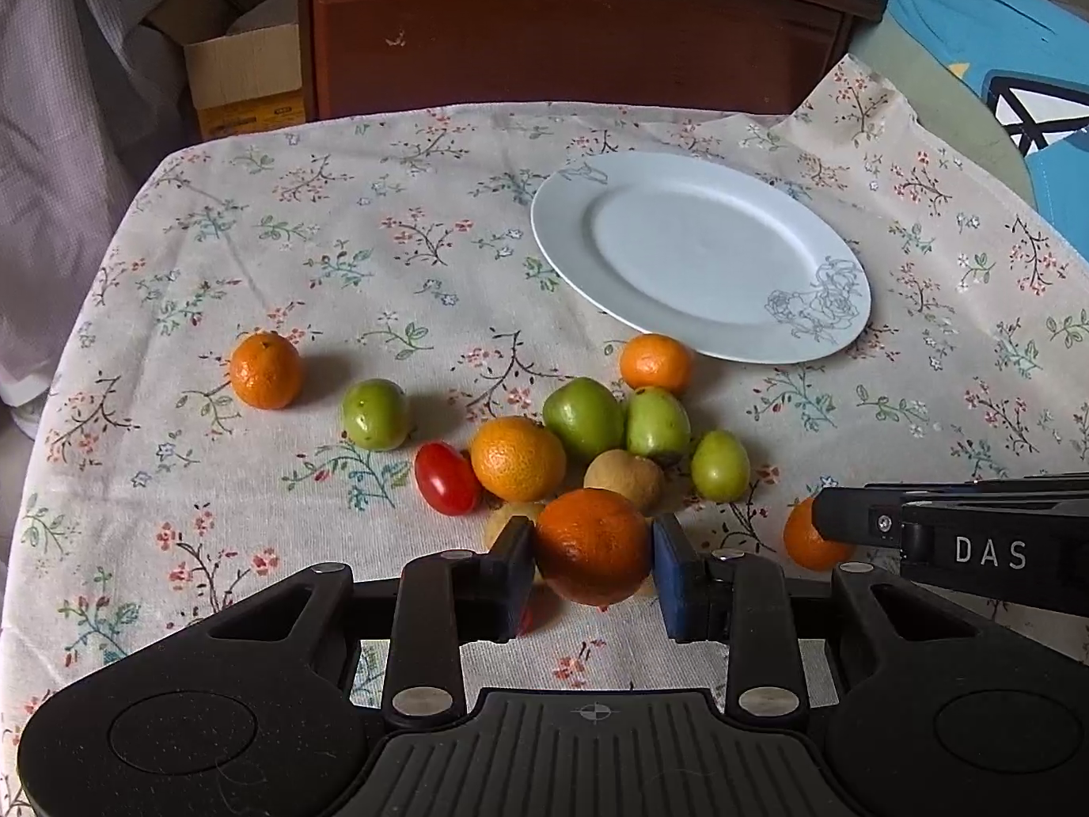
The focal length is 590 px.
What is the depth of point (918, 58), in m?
0.377
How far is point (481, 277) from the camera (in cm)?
30.1
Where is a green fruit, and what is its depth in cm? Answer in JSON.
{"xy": [589, 420], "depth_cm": 22.2}
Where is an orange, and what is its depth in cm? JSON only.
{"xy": [593, 545], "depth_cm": 13.7}
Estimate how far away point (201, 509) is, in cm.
18.8
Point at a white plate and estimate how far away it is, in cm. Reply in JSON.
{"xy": [695, 252], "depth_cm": 33.5}
